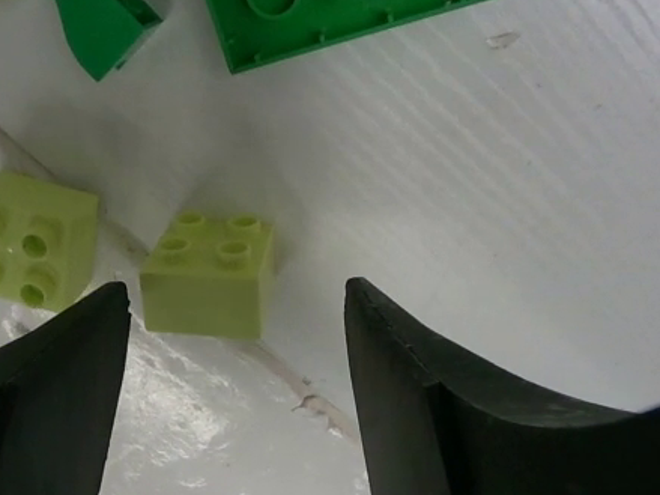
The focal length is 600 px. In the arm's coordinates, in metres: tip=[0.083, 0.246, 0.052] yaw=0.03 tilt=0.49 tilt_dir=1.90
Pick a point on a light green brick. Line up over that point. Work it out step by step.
Light green brick: at (32, 227)
Where the gripper would land: (238, 287)
Offset right in the image ~ -0.057 m
Offset up in the image ~ 0.013 m
Image right, in the arm's axes = (cos(yaw), sin(yaw)) = (cos(0.03), sin(0.03)) = (1.000, 0.030)
Image up, in the arm's axes = (-sin(yaw), cos(yaw)) = (-0.030, 1.000)
Move = offset right * image right + offset up * image up = -0.057 * (1.000, 0.030) + 0.013 * (-0.030, 1.000) = (-0.057, 0.011) m
Goal = tip + move = (0.083, 0.246) + (-0.057, 0.011) = (0.026, 0.257) m
Distance to move = sqrt((-0.057)**2 + 0.011**2) = 0.058 m
Lined up before moving (within 0.02 m)? 0.058 >= 0.02, so no
